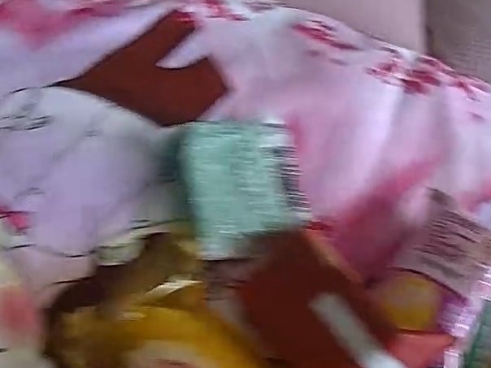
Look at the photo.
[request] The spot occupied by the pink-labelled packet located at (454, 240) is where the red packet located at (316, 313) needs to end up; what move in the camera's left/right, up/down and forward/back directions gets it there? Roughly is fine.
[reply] right by 7 cm; up by 3 cm; forward by 2 cm
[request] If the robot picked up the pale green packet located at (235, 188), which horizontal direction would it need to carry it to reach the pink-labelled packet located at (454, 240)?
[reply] right
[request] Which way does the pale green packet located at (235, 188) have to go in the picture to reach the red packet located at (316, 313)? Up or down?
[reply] down
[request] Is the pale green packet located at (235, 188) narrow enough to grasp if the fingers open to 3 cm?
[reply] no
